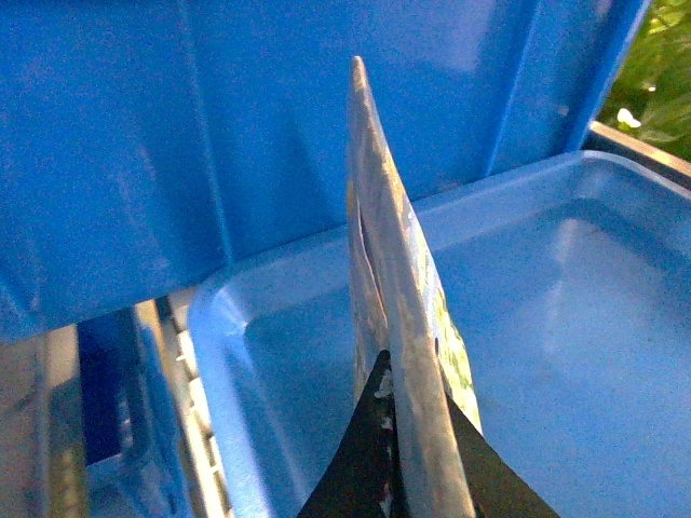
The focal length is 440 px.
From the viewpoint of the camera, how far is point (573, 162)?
339 mm

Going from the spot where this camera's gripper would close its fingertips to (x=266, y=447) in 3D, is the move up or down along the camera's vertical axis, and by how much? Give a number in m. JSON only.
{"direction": "down", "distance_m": 0.057}

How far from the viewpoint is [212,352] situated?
204 millimetres

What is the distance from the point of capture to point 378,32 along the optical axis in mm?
218

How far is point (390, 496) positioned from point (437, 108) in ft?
0.831

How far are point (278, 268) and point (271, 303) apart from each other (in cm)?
2.3

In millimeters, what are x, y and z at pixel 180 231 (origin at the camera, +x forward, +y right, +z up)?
(230, -93, 21)

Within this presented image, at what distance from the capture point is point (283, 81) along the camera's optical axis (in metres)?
0.209

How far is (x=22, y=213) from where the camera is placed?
0.606ft

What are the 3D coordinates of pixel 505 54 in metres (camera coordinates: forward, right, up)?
(0.270, 0.093, 0.135)

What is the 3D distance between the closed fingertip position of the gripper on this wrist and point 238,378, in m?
0.130

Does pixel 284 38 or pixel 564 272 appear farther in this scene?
pixel 564 272

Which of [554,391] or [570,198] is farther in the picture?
[570,198]

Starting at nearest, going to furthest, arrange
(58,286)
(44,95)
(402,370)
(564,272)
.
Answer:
(402,370) < (44,95) < (58,286) < (564,272)

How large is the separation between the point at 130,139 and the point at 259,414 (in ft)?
0.455

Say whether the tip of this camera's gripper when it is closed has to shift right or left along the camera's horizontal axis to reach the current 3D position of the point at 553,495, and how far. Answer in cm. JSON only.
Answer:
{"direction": "right", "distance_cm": 7.6}

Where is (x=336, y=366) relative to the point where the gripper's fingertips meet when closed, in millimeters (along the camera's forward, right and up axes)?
(133, -19, -29)

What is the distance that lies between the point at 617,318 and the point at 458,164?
0.145 m

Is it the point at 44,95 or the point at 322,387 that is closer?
the point at 44,95

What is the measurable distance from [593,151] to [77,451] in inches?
15.70

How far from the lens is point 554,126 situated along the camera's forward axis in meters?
0.340

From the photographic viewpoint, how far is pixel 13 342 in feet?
0.717

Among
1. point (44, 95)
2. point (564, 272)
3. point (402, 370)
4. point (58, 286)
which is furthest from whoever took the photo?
point (564, 272)

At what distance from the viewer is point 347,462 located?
66mm

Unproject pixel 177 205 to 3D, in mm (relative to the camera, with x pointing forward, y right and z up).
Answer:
(219, -90, 33)

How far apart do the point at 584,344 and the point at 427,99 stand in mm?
171

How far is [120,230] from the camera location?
0.212 metres
